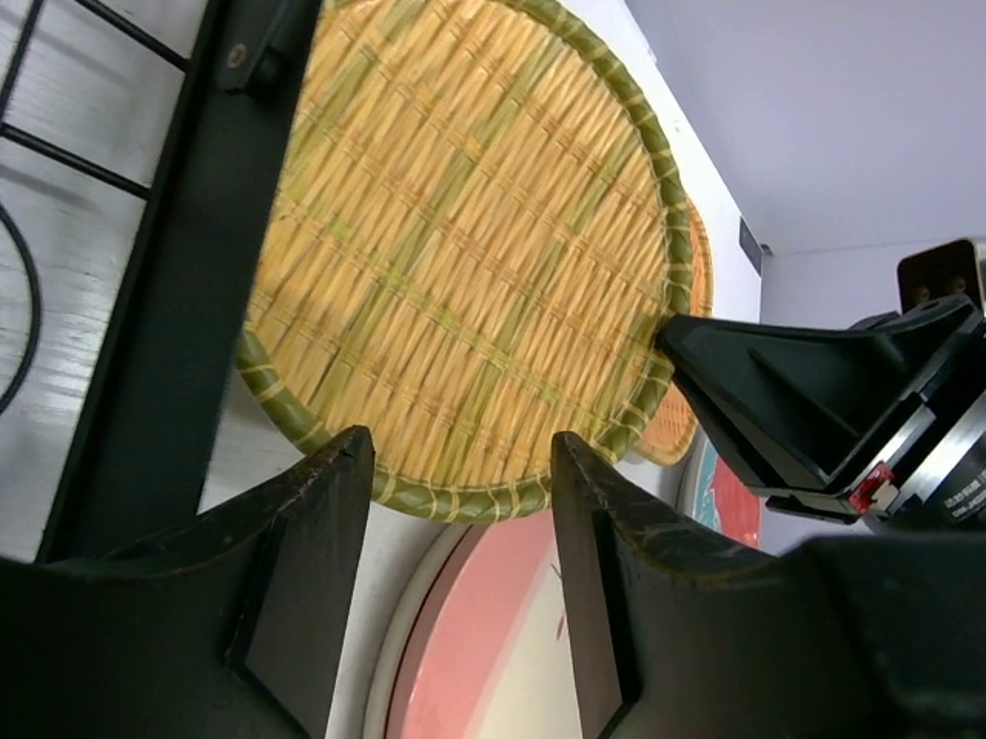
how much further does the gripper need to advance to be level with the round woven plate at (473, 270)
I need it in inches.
3.1 in more.
